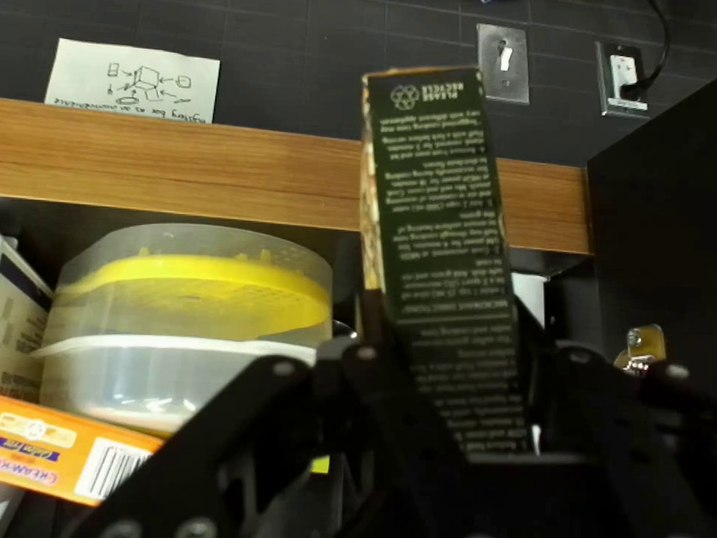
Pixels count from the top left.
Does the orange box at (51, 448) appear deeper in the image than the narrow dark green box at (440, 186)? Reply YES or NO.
YES
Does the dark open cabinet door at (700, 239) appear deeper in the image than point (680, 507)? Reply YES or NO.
YES
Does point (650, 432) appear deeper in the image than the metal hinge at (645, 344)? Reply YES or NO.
NO
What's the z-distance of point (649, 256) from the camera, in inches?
10.9
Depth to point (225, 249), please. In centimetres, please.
30.8
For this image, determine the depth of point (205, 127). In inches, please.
12.2
